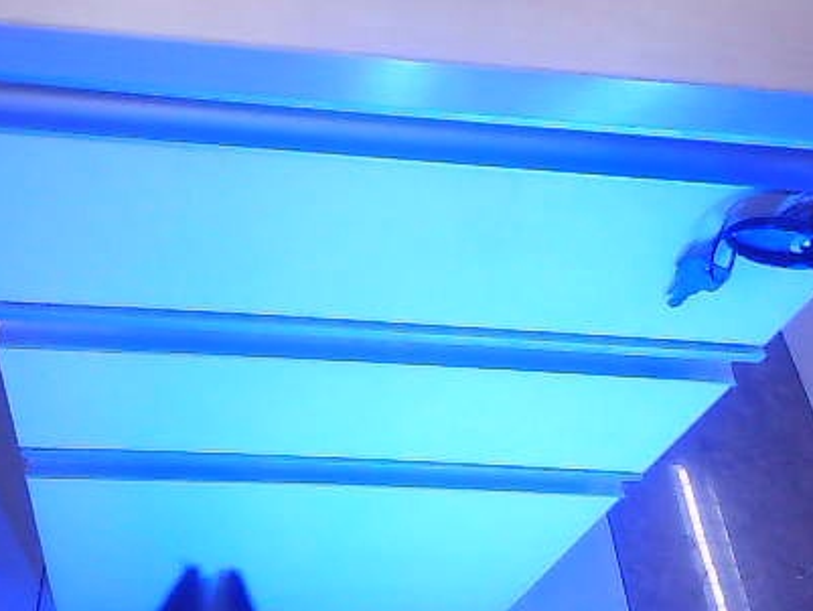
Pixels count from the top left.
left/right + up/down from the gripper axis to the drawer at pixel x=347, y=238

Right by 2.8 centimetres, down by 13.8 centimetres.

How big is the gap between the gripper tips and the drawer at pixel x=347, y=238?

About 33.0 centimetres.

